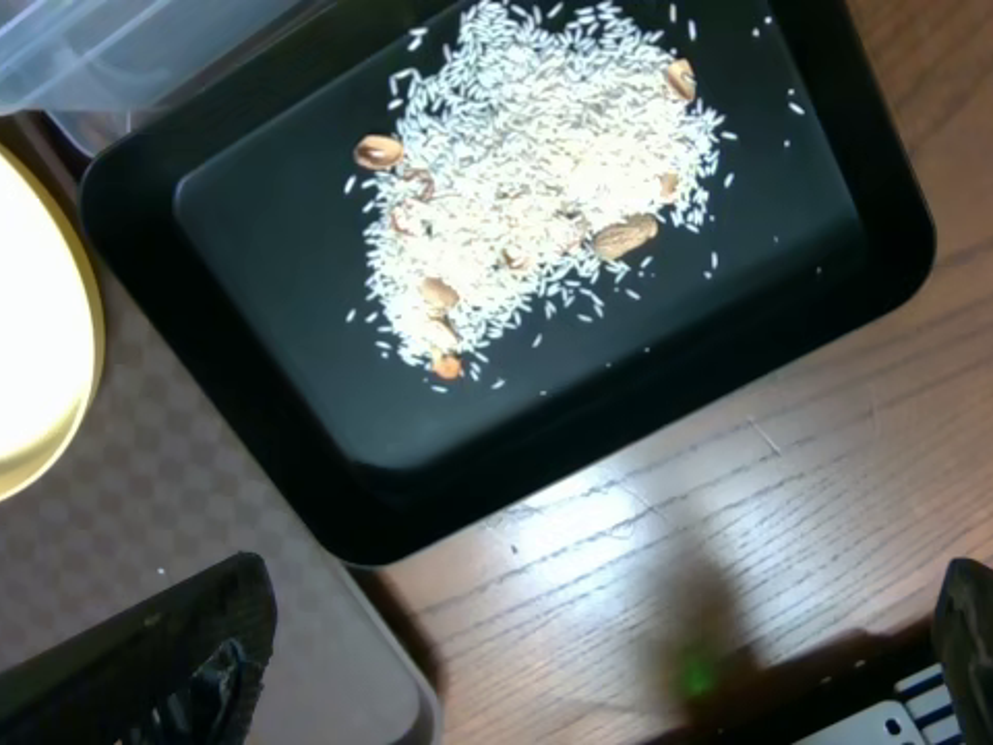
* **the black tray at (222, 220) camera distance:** 10.9 inches
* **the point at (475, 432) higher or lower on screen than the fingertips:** higher
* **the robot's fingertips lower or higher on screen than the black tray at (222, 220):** lower
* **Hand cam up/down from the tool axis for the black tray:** up
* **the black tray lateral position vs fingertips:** left: 6.1 inches
